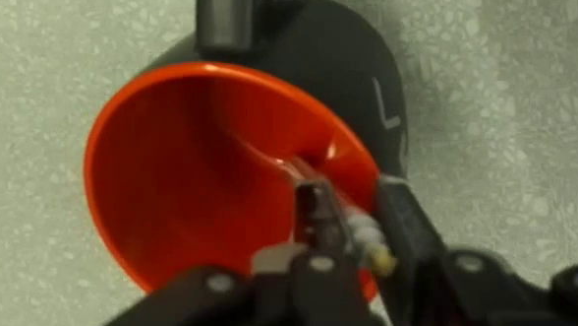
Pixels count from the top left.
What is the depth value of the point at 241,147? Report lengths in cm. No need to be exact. 27 centimeters
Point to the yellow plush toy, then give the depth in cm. no yellow plush toy in view
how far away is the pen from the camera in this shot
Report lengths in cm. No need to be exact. 16 centimeters
